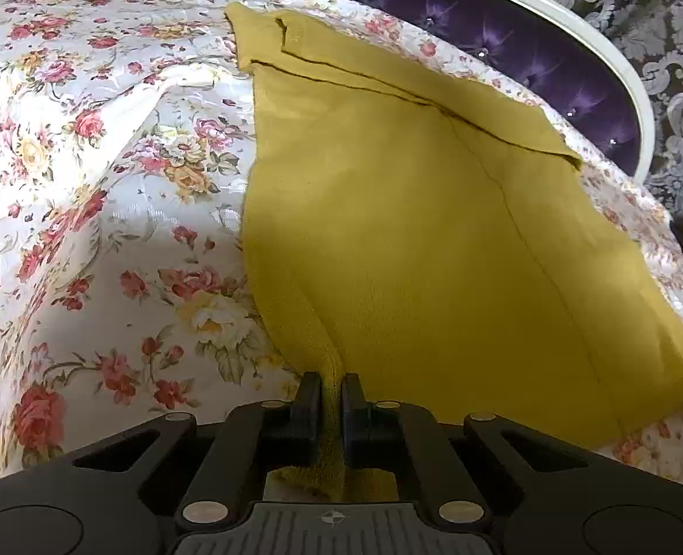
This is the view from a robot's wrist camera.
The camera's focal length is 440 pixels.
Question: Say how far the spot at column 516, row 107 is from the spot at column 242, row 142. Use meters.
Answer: 0.438 meters.

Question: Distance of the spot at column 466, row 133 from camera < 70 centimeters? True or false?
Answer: True.

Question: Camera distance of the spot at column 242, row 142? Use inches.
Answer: 9.5 inches.

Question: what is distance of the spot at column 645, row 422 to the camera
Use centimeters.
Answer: 21.7 centimeters.

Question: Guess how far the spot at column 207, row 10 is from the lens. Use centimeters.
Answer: 38.6 centimeters.

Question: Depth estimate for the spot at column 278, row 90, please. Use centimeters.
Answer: 29.3 centimeters.

